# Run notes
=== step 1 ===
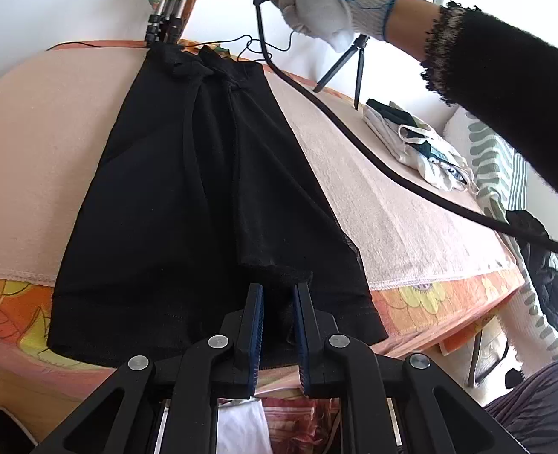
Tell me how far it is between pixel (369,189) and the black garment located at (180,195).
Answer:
It comes to 229 mm.
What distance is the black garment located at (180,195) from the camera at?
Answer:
Maybe 178 mm.
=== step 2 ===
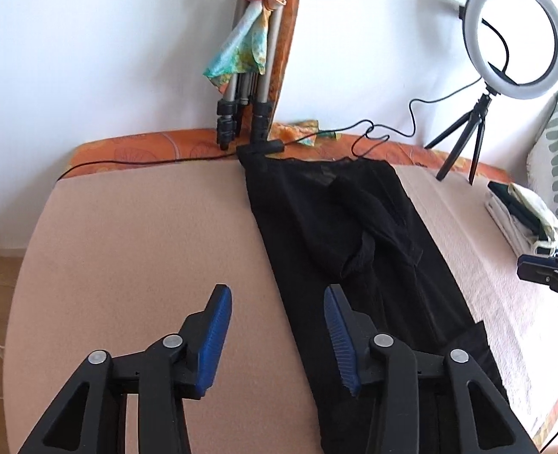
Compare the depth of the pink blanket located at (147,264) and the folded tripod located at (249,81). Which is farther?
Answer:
Farther: the folded tripod
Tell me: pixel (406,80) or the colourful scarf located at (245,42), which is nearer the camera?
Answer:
Closer: the colourful scarf located at (245,42)
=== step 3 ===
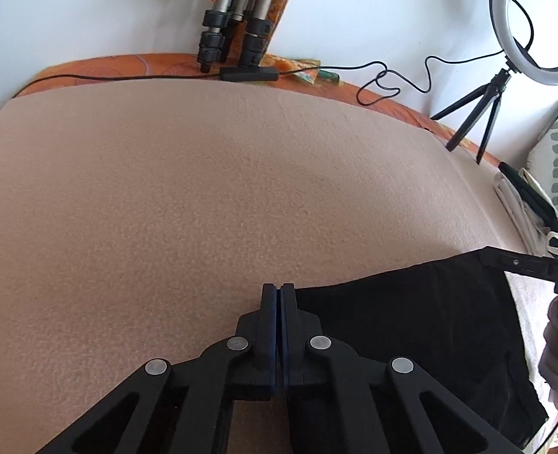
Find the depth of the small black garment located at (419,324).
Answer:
Close to 141 mm.
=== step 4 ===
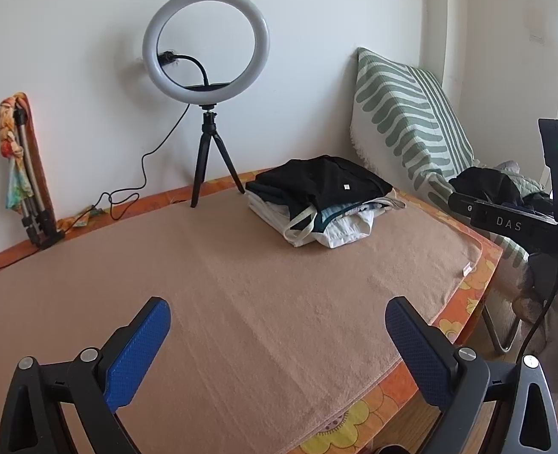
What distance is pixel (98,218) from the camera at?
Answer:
It's 507 mm away.
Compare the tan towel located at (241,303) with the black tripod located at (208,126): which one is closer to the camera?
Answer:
The tan towel is nearer the lens.
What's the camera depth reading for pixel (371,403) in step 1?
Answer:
About 49 mm from the camera.
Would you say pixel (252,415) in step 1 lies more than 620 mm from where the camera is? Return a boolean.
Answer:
False
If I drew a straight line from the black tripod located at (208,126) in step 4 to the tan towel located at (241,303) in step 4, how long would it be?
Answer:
Around 383 mm.
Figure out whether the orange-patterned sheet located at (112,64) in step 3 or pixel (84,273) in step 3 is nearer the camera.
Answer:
The nearer one is pixel (84,273) in step 3.
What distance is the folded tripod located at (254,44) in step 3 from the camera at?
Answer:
Close to 248 mm.
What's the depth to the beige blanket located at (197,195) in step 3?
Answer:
The camera is 157 mm from the beige blanket located at (197,195) in step 3.
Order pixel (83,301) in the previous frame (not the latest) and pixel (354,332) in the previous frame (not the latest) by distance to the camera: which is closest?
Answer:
The closer one is pixel (83,301) in the previous frame (not the latest).
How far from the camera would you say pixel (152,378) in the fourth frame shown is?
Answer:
Approximately 235 mm.
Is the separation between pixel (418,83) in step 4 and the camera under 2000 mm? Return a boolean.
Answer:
True
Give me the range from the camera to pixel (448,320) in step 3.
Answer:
It's 148 mm away.
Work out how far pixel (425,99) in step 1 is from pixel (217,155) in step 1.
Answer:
Approximately 860 mm.
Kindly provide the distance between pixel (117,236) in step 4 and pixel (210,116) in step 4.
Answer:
Just about 319 mm.
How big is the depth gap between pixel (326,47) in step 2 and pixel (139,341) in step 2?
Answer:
145 mm farther.
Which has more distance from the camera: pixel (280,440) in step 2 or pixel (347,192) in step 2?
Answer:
That would be pixel (347,192) in step 2.
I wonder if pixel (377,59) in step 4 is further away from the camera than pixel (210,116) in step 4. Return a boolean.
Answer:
True
